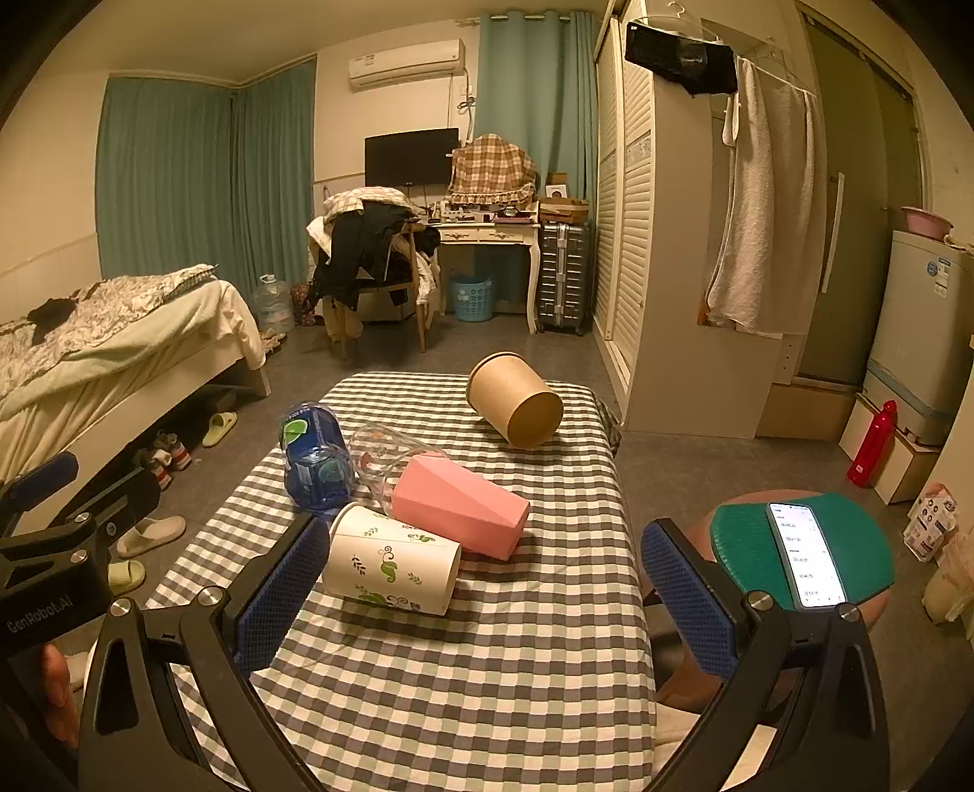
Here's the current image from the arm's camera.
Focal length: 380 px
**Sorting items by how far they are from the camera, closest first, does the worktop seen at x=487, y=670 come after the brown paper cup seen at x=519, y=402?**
no

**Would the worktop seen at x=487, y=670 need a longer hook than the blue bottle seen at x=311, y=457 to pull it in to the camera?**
no

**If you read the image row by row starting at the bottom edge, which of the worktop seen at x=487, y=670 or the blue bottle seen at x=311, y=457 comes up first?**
the worktop

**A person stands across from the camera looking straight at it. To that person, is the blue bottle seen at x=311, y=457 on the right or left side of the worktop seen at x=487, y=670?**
right

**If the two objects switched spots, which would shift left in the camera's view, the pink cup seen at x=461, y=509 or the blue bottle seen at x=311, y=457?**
the pink cup

